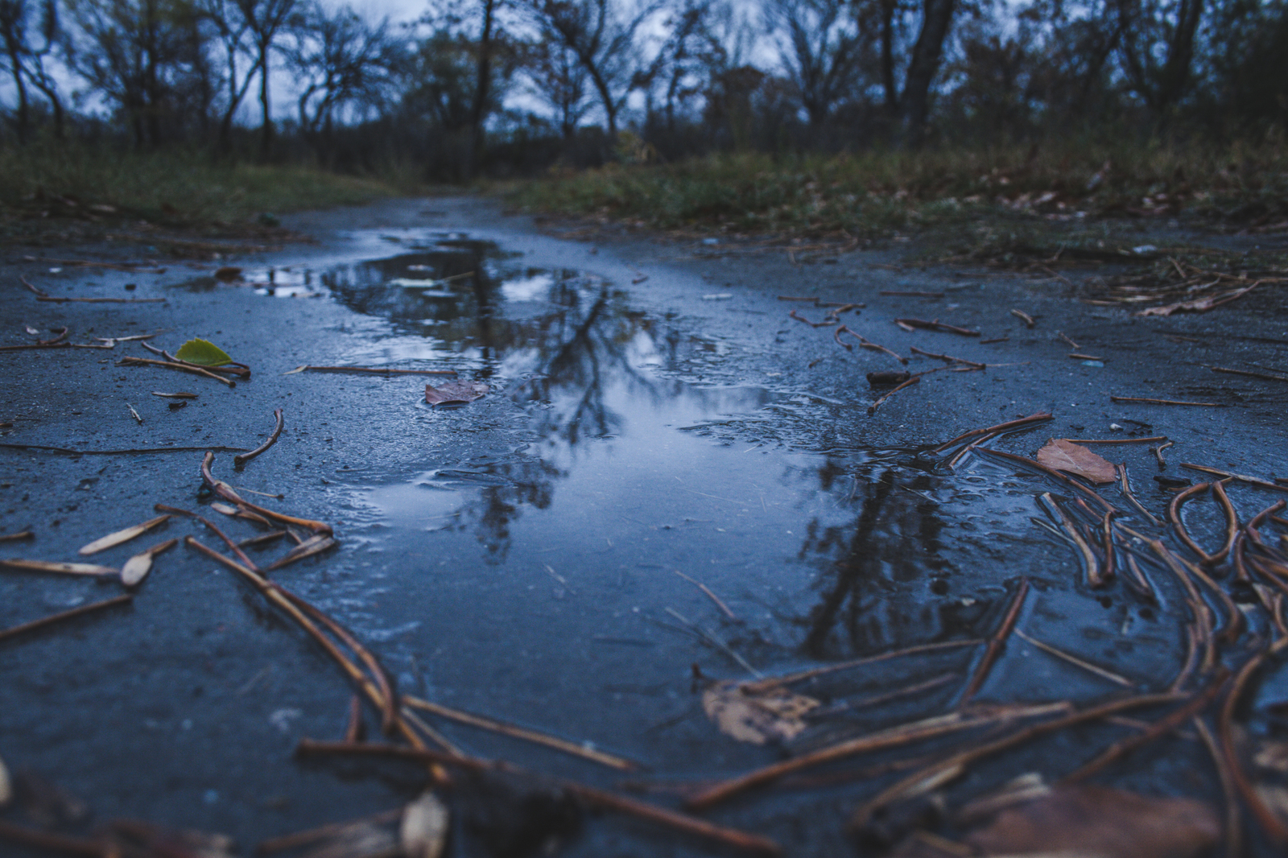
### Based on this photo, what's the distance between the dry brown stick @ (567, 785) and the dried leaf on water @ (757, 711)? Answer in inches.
approx. 3.8 inches

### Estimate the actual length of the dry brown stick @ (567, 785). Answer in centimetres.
approx. 19.2 centimetres

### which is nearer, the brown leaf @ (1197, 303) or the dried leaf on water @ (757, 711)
the dried leaf on water

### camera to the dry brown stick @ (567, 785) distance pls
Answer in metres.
approx. 0.329 metres

